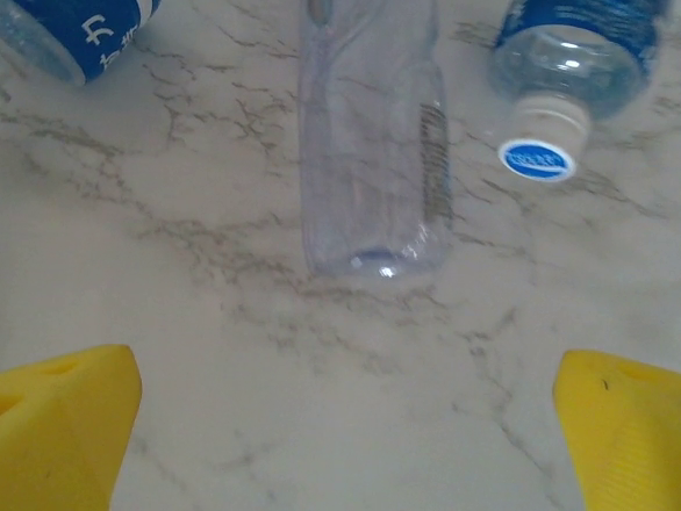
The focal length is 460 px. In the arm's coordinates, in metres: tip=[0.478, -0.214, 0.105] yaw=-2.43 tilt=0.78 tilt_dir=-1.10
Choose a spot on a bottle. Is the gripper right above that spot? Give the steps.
Bottle: pixel (580, 35)
Going straight down, the gripper lands at: (295, 357)
Error right in the image ≈ 0.095 m
Error up in the image ≈ 0.118 m
Image right, in the arm's axes = (cos(yaw), sin(yaw)) = (cos(-2.43), sin(-2.43)) = (-0.757, -0.653)
Image up, in the arm's axes = (-sin(yaw), cos(yaw)) = (0.653, -0.757)
Move = error right × image right + error up × image up = 0.095 × (-0.757, -0.653) + 0.118 × (0.653, -0.757) = (0.005, -0.151) m
New position = tip + move = (0.478, -0.214) + (0.005, -0.151) = (0.483, -0.365) m
Length of the move = √(0.005² + (-0.151)²) = 0.151 m
Lined up (within 0.02 m)? 0.151 ≥ 0.02, so no
